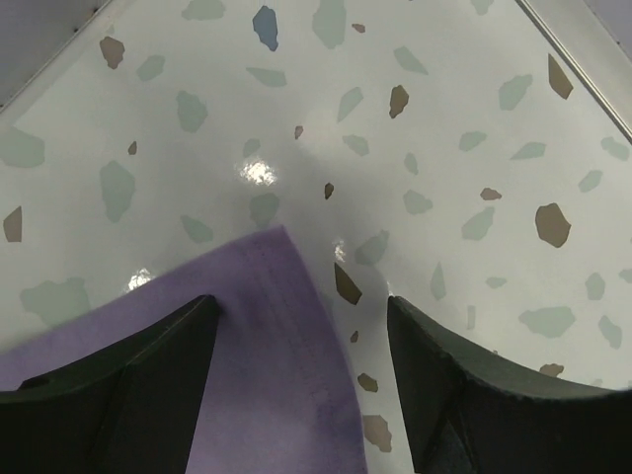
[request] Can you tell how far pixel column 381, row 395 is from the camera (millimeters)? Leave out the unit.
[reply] 161
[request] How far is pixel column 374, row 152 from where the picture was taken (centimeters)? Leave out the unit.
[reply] 15.0
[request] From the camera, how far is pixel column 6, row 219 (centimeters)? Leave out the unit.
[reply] 14.3
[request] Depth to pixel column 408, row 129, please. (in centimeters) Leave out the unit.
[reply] 15.0
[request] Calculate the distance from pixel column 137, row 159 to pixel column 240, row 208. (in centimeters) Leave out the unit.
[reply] 4.2
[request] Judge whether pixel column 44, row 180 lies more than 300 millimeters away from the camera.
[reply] No.
